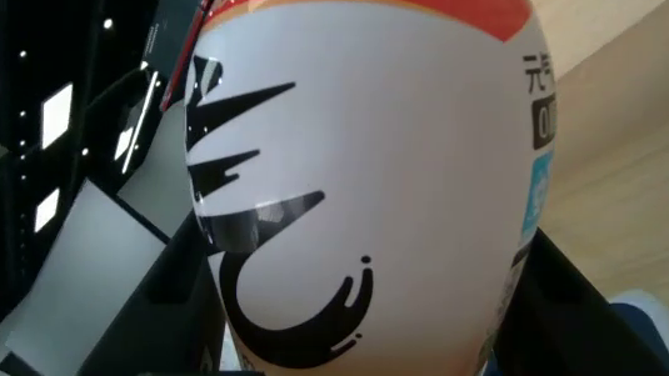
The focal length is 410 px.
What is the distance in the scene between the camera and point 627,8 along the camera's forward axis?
31.2 cm

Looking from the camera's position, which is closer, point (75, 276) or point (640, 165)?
point (640, 165)

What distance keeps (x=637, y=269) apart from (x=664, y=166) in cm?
5.9

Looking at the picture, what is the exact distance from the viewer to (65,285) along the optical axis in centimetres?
68.1

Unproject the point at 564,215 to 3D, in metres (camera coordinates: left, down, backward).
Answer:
(-0.146, 0.017, -0.262)

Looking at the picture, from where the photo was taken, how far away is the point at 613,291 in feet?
0.685

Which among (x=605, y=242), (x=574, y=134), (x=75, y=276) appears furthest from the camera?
(x=75, y=276)

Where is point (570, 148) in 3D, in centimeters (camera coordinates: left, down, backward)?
(-16.4, -2.8, -28.7)

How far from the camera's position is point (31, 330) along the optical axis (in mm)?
739

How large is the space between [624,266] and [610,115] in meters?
0.110

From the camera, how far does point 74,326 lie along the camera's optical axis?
728 mm

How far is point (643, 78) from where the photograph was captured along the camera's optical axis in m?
0.262

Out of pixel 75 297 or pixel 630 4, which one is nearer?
pixel 630 4

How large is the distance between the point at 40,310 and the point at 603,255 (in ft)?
2.816

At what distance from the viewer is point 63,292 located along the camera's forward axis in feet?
2.268

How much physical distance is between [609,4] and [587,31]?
2.3 cm

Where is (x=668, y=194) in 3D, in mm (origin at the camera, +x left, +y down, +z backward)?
(-169, 3, -210)

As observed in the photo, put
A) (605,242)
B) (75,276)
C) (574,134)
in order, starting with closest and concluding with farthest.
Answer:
(605,242)
(574,134)
(75,276)

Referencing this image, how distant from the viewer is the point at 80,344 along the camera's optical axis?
75.2 cm

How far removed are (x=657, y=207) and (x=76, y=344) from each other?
89.8 centimetres

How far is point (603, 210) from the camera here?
0.238 metres

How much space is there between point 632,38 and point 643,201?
0.454ft

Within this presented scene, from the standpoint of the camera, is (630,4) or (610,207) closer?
(610,207)
